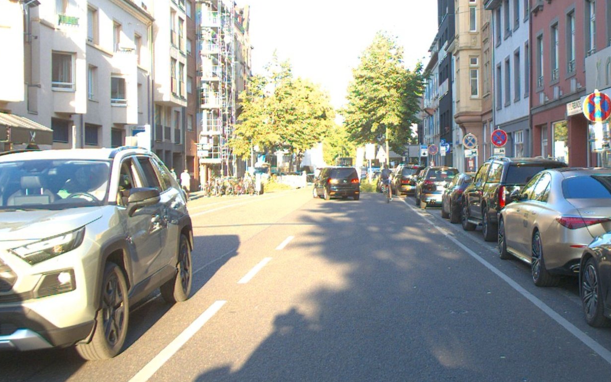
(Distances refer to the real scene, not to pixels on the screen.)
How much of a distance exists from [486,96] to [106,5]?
20750 mm

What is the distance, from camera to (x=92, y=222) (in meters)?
6.39

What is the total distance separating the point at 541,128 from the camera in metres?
31.2

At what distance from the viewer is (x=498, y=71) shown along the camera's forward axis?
131 feet

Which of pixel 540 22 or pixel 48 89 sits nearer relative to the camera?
pixel 540 22

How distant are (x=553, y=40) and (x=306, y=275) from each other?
798 inches

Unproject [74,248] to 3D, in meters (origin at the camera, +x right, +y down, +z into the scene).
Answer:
(-1.65, 0.39, 5.93)

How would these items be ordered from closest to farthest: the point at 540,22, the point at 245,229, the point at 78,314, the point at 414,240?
the point at 78,314, the point at 414,240, the point at 245,229, the point at 540,22

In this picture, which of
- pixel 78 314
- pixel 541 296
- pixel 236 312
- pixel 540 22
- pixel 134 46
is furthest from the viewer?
pixel 134 46

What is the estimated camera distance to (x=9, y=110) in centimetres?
3056

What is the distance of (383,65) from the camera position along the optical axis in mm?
56153

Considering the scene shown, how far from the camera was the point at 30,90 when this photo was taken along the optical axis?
33.5m

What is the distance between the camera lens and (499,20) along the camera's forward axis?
3994cm

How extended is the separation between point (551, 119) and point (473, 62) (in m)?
20.1

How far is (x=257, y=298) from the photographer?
934 cm

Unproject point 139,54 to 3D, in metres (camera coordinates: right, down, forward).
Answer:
(-9.89, -7.78, 48.65)

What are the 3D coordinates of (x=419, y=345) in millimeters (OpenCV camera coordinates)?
(965, 1242, 6742)

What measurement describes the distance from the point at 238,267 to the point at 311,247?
11.3 feet

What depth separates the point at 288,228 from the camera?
66.4 ft

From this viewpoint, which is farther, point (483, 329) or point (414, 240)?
point (414, 240)

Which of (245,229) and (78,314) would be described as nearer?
(78,314)

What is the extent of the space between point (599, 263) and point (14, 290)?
525 centimetres

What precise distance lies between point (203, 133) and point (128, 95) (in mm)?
19344
